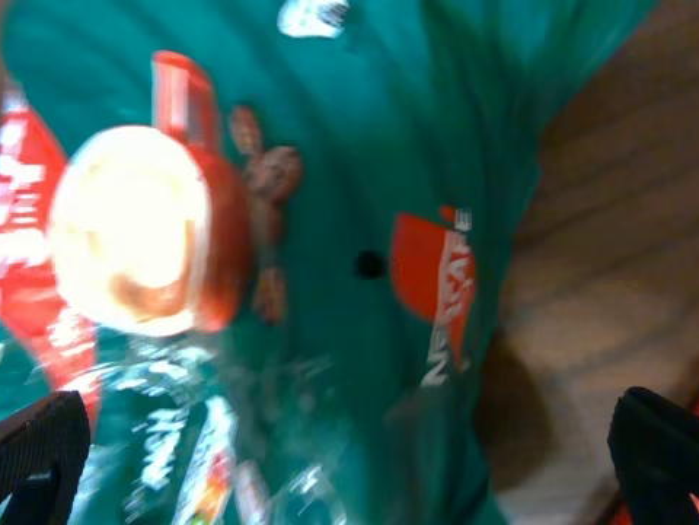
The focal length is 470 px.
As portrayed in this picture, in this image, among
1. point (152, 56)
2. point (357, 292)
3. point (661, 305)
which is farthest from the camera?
point (661, 305)

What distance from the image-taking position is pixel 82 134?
5.03 inches

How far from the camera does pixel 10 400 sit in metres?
0.14

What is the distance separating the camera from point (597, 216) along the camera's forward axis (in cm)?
14.9

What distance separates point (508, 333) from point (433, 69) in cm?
9.6

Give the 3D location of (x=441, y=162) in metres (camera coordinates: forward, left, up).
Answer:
(0.094, -0.019, 0.020)

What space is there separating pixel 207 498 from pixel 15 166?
10.8cm

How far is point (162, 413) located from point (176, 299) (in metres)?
0.03

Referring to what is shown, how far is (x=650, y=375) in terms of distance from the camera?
0.14 metres

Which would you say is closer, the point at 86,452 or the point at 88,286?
the point at 86,452

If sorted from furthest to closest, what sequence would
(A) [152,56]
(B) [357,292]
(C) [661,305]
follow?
1. (C) [661,305]
2. (A) [152,56]
3. (B) [357,292]

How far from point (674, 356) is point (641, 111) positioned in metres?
0.08

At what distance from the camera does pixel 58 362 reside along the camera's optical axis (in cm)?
13.3

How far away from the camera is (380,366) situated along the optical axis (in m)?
0.09

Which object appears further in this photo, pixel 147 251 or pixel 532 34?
pixel 147 251

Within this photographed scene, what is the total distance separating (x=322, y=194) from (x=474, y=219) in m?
0.03

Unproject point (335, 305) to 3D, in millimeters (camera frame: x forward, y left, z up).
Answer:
(92, 3, -8)

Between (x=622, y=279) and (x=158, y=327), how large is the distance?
0.14 meters

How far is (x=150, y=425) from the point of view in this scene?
0.435 ft

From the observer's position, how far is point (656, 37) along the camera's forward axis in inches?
5.74

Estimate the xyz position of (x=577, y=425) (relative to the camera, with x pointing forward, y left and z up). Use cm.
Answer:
(14.9, -7.3, -5.2)

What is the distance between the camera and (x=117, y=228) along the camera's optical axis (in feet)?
0.42
